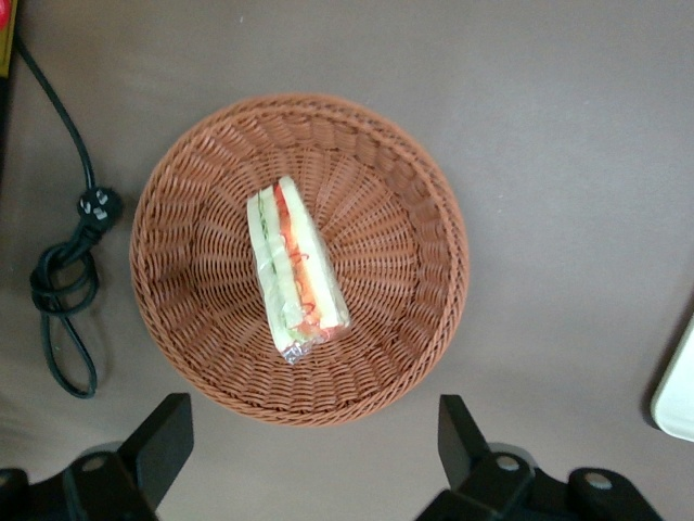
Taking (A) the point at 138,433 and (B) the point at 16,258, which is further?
(B) the point at 16,258

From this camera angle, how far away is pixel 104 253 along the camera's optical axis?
41.9cm

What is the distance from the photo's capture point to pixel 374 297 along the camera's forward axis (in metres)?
0.41

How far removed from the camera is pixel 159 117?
38.9 centimetres

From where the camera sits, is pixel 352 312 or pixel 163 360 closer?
pixel 352 312

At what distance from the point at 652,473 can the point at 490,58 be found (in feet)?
1.52

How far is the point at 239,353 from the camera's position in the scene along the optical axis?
16.44 inches

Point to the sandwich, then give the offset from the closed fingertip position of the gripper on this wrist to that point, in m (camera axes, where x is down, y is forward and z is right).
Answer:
[295,270], offset (-0.049, 0.150, -0.028)

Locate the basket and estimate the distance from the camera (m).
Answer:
(401, 326), 0.407 m

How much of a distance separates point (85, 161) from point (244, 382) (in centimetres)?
25.8

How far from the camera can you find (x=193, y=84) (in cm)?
38.2

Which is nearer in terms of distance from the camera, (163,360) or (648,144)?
(648,144)

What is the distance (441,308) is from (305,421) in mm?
164

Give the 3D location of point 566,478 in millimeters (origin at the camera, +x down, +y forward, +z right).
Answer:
(232, 458, 238)

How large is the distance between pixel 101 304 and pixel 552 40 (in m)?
0.50

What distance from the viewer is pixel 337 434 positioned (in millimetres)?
455

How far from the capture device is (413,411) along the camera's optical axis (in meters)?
0.45

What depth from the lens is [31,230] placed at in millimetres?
416

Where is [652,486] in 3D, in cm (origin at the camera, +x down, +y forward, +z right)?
(24.0, 45.7, 32.9)
